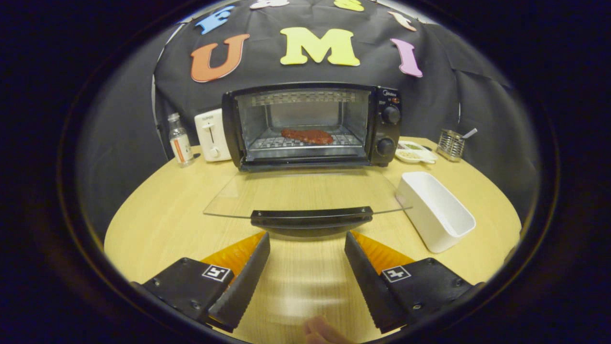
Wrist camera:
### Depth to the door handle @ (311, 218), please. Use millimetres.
145 millimetres

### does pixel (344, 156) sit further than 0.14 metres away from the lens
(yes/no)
yes

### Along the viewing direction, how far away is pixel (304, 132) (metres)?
0.347 metres

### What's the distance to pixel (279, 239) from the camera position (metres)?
0.171 metres

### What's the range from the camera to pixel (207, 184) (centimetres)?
29.2 centimetres

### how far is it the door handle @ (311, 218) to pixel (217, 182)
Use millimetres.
252 millimetres

